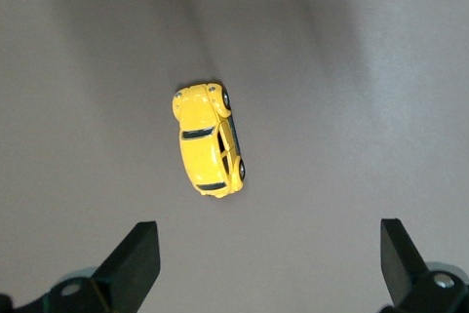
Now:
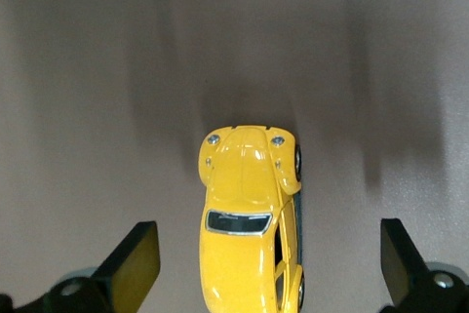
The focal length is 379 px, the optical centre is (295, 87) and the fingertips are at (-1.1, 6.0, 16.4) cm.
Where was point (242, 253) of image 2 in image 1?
[201, 147]
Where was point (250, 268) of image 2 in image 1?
[207, 154]
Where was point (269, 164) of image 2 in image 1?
[209, 102]
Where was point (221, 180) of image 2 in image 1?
[186, 115]
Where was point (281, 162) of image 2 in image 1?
[215, 100]
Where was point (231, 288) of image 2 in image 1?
[199, 165]
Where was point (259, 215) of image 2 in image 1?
[208, 127]
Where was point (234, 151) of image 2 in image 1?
[190, 99]
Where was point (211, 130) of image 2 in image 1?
[176, 90]
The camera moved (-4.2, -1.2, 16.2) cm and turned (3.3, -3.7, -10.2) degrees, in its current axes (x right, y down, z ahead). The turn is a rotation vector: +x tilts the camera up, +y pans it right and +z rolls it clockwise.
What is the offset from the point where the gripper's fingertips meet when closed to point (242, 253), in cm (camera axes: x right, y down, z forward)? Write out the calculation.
In image 1: (201, 147)
Lens distortion: small
Corrected for the turn = (201, 147) rotated by (-3.3, 3.7, 10.2) degrees = (215, 153)
Shift in y = 153 − 253 = -100 px
Pixels from centre = 153 − 87 = 66 px
Depth = (focal length × move down − pixels from centre × move ahead) ÷ shift = (379 × (-1.2) − 66 × 16.2) ÷ (-100) = (-454.8 − 1069.2) ÷ (-100) = -1524 ÷ (-100) = 15.2 cm
Right of the camera = (x − centre x) × depth ÷ focal length = (242 − 295) × 15.2 ÷ 379 = -2.1 cm
Down from the camera = (y − centre y) × depth ÷ focal length = (253 − 87) × 15.2 ÷ 379 = 6.7 cm
From the fingertips = (right, down, depth) − fingertips = (-2.1, 6.7, 15.2) − (-1.1, 6.0, 16.4) = (-1.0, 0.7, -1.2) cm
If I closed now, would that point be between the fingertips? yes
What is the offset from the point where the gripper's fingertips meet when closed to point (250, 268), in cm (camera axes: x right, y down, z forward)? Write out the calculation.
In image 1: (207, 154)
Lens distortion: small
Corrected for the turn = (207, 154) rotated by (-3.3, 3.7, 10.2) degrees = (219, 161)
Shift in y = 161 − 268 = -107 px
Pixels from centre = 161 − 87 = 74 px
Depth = (focal length × move down − pixels from centre × move ahead) ÷ shift = (379 × (-1.2) − 74 × 16.2) ÷ (-107) = (-454.8 − 1198.8) ÷ (-107) = -1653.6 ÷ (-107) = 15.5 cm
Right of the camera = (x − centre x) × depth ÷ focal length = (250 − 295) × 15.5 ÷ 379 = -1.8 cm
Down from the camera = (y − centre y) × depth ÷ focal length = (268 − 87) × 15.5 ÷ 379 = 7.4 cm
From the fingertips = (right, down, depth) − fingertips = (-1.8, 7.4, 15.5) − (-1.1, 6.0, 16.4) = (-0.7, 1.4, -0.9) cm
If I closed now, would that point be between the fingertips? maybe
